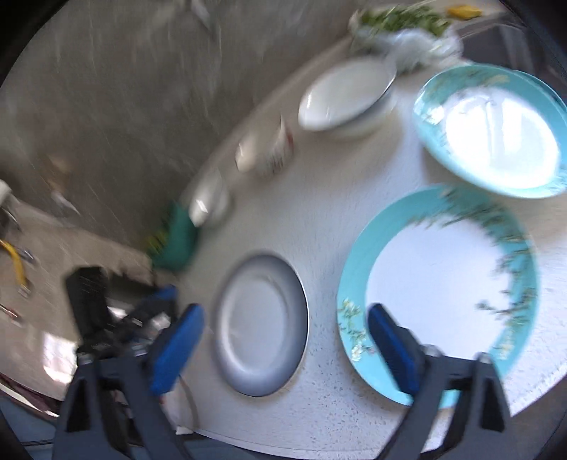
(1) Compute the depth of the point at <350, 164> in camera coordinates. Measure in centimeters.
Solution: 25.0 cm.
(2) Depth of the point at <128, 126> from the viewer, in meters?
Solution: 0.353 m.
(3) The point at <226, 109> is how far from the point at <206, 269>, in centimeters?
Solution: 35.5 cm.
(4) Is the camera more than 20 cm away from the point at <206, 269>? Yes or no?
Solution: Yes.
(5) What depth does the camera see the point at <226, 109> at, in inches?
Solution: 15.9 in.
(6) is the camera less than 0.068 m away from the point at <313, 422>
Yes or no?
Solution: No.
